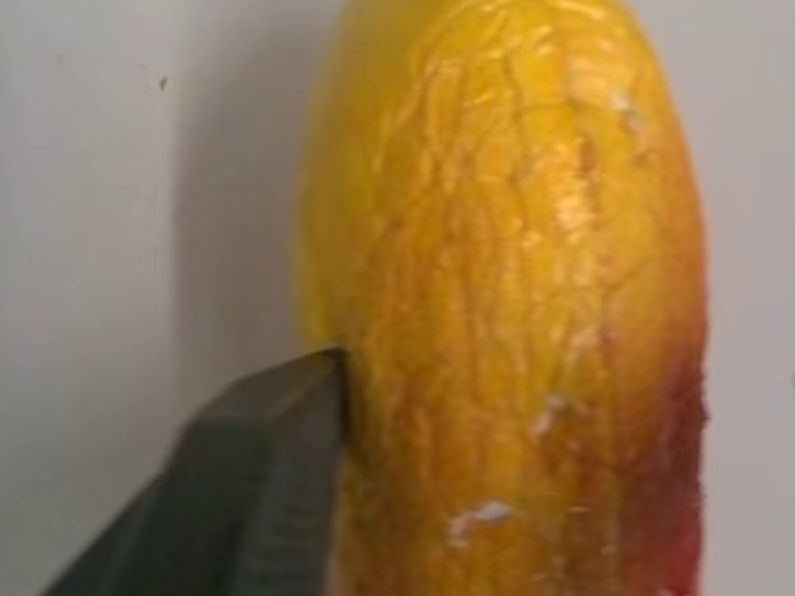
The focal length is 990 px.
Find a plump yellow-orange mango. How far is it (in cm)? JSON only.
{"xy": [503, 266], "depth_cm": 8.5}
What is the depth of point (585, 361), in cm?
8.5
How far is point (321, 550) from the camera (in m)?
0.080
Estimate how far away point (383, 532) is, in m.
0.089
